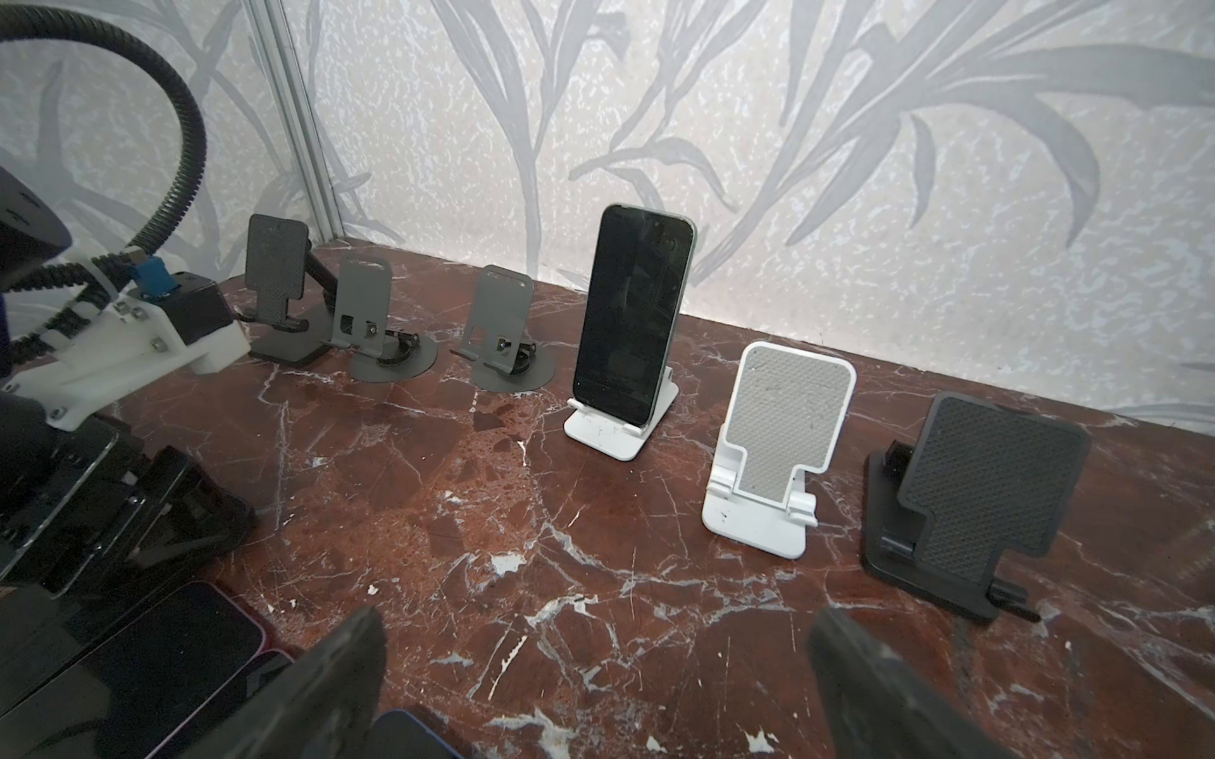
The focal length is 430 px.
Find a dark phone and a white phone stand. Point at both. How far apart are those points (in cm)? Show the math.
Dark phone: at (120, 699), depth ≈ 20.0 cm
White phone stand: at (795, 386), depth ≈ 26.6 cm
Offset in the image plane ≈ 37.4 cm
Depth offset = 26.6 - 20.0 = 6.6 cm
Straight-line distance = sqrt(offset in the image plane^2 + depth offset^2) = sqrt(37.4^2 + 6.6^2) = 38.0 cm
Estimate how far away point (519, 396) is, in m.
0.40
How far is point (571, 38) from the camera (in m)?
0.48
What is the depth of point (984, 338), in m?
0.46
